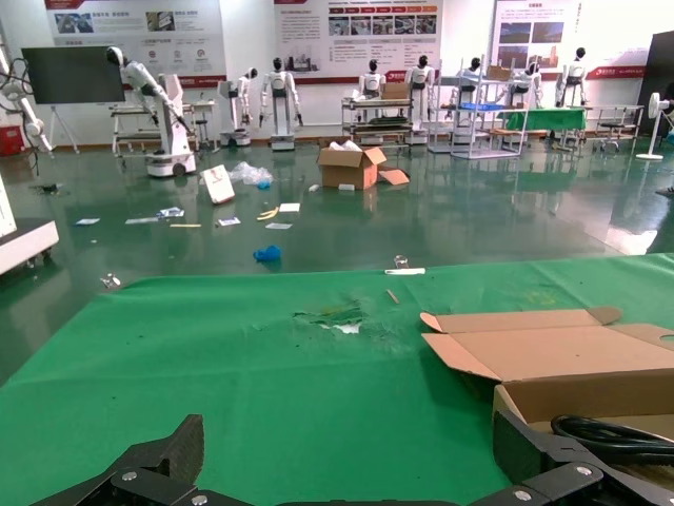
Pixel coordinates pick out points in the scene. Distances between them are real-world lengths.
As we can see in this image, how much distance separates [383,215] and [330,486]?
125.60 inches

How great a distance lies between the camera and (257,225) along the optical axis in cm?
330.9

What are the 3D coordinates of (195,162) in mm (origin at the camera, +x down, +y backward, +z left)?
(-1114, -5217, 1756)

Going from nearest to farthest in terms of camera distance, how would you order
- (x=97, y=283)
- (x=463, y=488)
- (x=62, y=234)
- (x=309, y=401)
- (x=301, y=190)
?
1. (x=463, y=488)
2. (x=309, y=401)
3. (x=97, y=283)
4. (x=62, y=234)
5. (x=301, y=190)

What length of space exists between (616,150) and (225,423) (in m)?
6.736

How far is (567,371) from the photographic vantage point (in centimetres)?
42.6

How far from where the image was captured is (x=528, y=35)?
553.0 centimetres

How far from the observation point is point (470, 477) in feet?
1.160

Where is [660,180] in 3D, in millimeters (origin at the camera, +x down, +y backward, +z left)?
(-713, -4156, -3324)

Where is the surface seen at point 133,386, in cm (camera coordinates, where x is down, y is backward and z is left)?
(15.7, -47.5, 23.3)

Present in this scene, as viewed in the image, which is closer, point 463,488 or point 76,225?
point 463,488

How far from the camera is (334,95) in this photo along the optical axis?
5834 mm

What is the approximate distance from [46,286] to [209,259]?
919mm

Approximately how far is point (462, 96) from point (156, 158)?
152.46 inches

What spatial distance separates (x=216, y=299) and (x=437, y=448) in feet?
1.395

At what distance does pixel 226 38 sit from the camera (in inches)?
212.39

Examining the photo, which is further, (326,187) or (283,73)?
(283,73)

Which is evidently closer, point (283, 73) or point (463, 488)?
point (463, 488)

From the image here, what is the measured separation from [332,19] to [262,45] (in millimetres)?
990

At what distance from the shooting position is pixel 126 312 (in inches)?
25.26

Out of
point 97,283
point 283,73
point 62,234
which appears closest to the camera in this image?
point 97,283

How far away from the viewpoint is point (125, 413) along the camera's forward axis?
43.5 cm

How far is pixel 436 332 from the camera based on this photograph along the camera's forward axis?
562 mm
